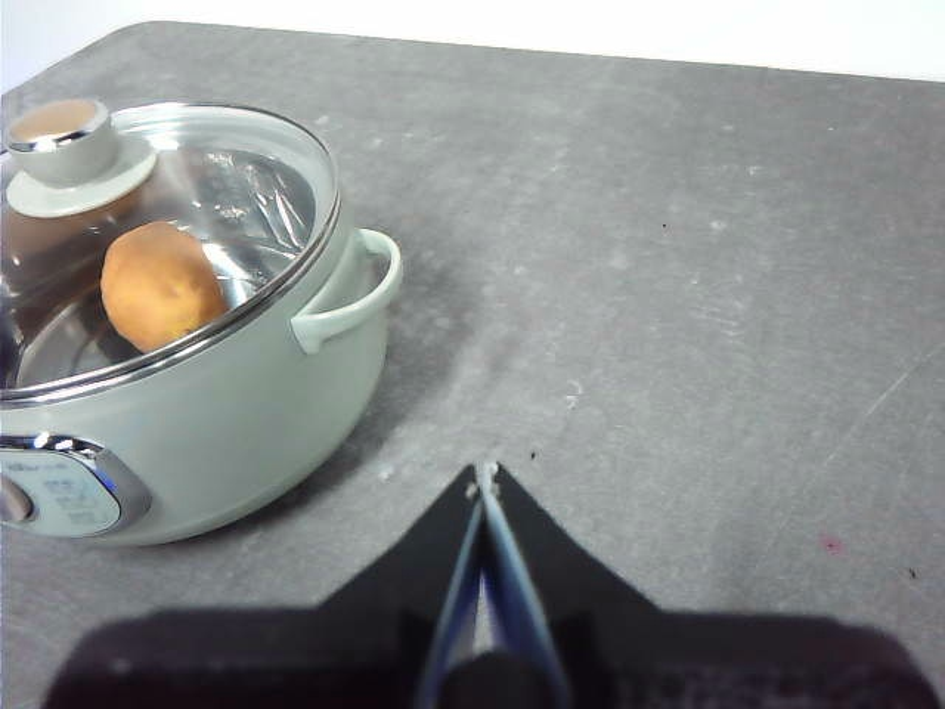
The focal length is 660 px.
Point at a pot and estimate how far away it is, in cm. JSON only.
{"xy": [129, 446], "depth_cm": 28.9}
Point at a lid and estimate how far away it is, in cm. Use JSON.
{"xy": [241, 177], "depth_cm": 41.9}
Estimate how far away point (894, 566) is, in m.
0.325
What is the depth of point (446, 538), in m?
0.096
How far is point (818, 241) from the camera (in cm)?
49.1
